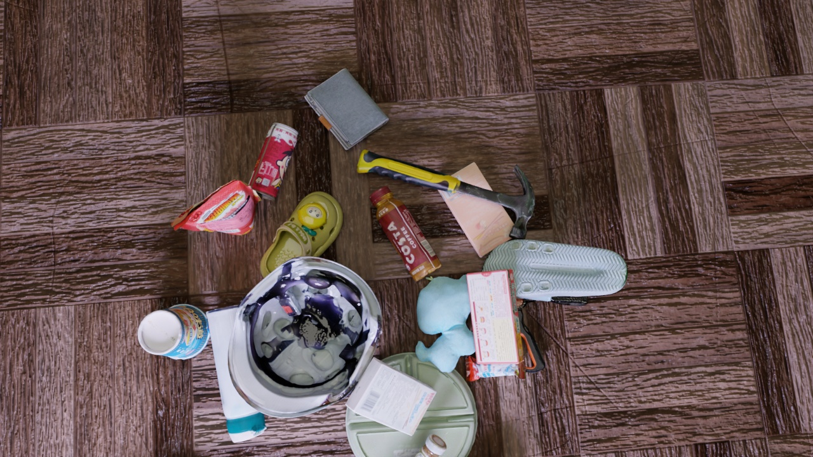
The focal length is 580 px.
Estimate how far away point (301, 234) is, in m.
0.982
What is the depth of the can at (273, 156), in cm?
105.5
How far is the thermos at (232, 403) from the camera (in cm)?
99.1
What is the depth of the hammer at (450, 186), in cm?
104.3
